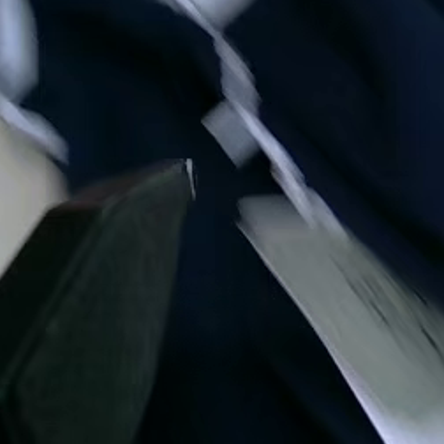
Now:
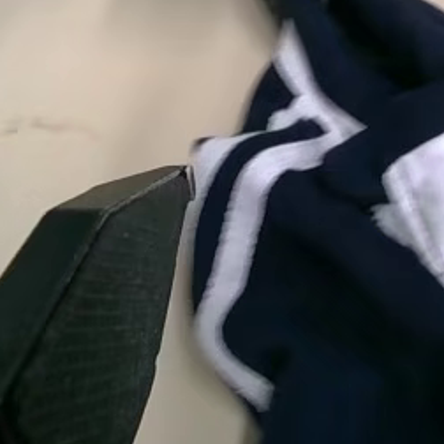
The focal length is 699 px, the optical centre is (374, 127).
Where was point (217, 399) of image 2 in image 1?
[45, 176]
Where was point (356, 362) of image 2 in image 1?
[127, 87]
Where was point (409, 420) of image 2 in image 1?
[171, 112]
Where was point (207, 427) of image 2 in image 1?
[38, 197]
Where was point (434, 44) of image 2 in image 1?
out of view
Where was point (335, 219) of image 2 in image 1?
out of view
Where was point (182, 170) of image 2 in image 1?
on the gripper
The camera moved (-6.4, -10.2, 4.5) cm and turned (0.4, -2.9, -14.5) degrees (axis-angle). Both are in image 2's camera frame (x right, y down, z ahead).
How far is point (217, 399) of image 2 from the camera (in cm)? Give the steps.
Match in image 1: (45, 176)
Lens distortion: small
Corrected for the turn = (45, 176) rotated by (-0.4, 2.9, 14.5) degrees = (85, 102)
Parallax in y = 102 - 399 = -297 px
Pixels from centre = 102 - 127 = -25 px
Depth = (focal length * move down - pixels from centre * move ahead) / parallax = (699 * (-10.2) - (-25) * 4.5) / (-297) = (-7129.8 - (-112.5)) / (-297) = -7017.3 / (-297) = 23.6 cm
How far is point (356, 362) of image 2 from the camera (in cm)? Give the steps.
Match in image 1: (127, 87)
Lens distortion: small
Corrected for the turn = (127, 87) rotated by (-0.4, 2.9, 14.5) degrees = (183, 37)
Parallax in y = 37 - 362 = -325 px
Pixels from centre = 37 - 127 = -90 px
Depth = (focal length * move down - pixels from centre * move ahead) / parallax = (699 * (-10.2) - (-90) * 4.5) / (-325) = (-7129.8 - (-405)) / (-325) = -6724.8 / (-325) = 20.7 cm
